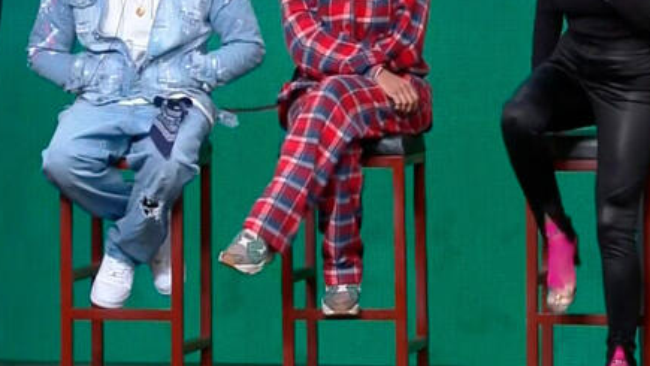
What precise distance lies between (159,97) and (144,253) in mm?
388

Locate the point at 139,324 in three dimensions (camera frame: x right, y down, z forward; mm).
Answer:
(-541, 414, 11902)

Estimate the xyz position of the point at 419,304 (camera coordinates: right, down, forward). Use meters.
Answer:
(0.24, 0.31, 10.40)

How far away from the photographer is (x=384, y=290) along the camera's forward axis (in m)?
11.7

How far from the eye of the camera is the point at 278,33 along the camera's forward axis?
11.6 m

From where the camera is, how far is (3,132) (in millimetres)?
11913

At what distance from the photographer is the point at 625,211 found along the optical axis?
9.59 m

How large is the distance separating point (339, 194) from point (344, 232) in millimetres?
117

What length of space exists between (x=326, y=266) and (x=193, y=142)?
46 centimetres

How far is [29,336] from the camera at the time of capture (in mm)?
11970

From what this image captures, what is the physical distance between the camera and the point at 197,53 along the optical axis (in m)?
10.3

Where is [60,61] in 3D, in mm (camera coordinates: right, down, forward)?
(-671, -307, 10334)

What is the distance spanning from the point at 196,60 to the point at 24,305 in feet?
6.52

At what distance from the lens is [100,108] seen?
33.4 ft

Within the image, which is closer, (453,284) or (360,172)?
(360,172)

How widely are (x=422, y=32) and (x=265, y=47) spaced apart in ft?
4.45

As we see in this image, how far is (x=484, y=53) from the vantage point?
37.7 ft

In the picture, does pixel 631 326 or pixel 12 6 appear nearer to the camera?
pixel 631 326

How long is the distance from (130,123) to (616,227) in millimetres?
1285

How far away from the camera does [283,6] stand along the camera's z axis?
33.1 feet
